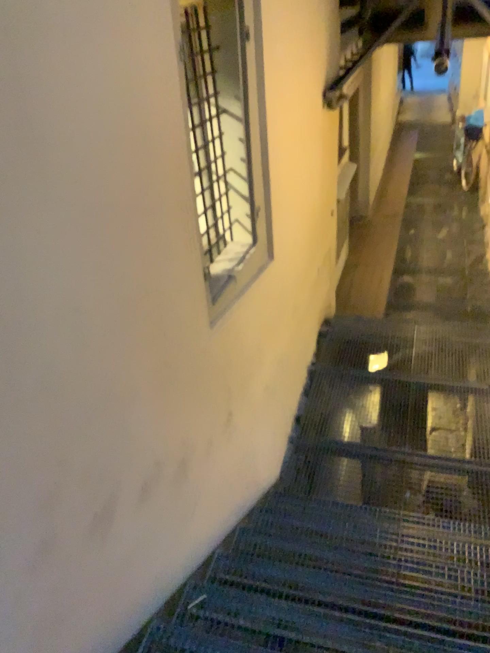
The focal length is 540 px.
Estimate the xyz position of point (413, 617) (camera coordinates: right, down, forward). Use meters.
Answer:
(0.66, 1.16, 2.11)

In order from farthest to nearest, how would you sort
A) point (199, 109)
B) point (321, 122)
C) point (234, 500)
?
point (321, 122)
point (234, 500)
point (199, 109)

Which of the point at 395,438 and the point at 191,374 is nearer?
the point at 191,374

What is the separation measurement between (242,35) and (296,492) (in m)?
2.81

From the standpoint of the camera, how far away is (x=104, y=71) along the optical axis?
63.9 inches

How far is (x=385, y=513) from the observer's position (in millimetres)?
3312

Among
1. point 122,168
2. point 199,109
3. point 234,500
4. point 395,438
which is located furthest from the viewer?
point 395,438

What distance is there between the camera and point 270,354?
392cm

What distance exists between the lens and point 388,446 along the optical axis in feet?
13.2

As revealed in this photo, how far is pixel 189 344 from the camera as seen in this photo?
2500 mm

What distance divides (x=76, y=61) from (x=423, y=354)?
4183 millimetres

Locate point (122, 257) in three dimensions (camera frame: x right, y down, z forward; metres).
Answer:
(-0.41, -0.21, 1.83)

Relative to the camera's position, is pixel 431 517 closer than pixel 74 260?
No

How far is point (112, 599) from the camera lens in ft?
6.40

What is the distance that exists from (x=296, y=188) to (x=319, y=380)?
1.70 m

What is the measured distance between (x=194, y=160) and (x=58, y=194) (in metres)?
1.76

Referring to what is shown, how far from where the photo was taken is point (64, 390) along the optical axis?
1.58 meters

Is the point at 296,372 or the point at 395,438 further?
the point at 296,372

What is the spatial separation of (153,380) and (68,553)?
70 cm

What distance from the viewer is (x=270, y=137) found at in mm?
3596

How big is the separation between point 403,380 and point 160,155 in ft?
10.9

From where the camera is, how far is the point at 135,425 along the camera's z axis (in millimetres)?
2031

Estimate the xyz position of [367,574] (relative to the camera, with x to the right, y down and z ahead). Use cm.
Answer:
(57, 118, 251)
